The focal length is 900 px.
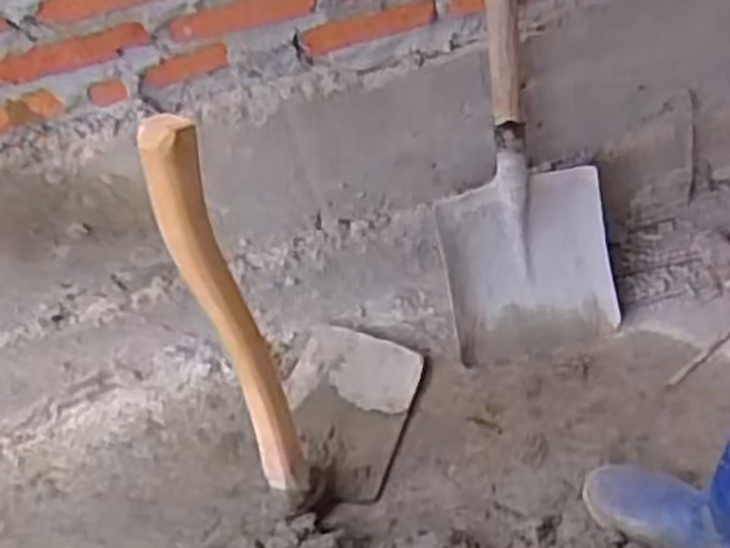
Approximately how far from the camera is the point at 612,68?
3.792 ft

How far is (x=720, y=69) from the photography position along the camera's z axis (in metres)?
1.220

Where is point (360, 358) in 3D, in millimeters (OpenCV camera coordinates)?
(-3, 124, 1374)

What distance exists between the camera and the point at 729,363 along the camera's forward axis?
1.263 m

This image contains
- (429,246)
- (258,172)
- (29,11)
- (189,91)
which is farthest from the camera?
(429,246)

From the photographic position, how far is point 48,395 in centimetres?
142.2

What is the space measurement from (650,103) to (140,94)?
27.07 inches

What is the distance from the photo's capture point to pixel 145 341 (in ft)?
4.575

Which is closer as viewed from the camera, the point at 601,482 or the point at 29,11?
the point at 29,11

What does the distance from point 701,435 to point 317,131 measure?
67.6 centimetres

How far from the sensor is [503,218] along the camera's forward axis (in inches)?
48.83

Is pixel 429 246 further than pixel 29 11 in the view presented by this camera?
Yes

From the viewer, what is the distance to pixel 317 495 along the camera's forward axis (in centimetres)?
122.8

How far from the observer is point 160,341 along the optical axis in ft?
4.587

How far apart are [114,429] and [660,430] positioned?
0.792m

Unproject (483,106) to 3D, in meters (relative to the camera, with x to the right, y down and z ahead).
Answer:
(0.154, -0.219, 1.151)

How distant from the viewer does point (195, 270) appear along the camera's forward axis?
0.793 meters

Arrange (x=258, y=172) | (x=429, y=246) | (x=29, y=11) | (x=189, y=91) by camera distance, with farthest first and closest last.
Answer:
(x=429, y=246) → (x=258, y=172) → (x=189, y=91) → (x=29, y=11)

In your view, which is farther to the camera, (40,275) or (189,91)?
(40,275)

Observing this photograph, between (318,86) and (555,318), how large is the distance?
0.505 metres

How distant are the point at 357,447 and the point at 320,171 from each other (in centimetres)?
39.7

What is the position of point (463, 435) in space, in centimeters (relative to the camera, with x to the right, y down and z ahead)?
(14.2, 22.7, 129.3)

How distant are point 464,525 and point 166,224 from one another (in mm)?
647
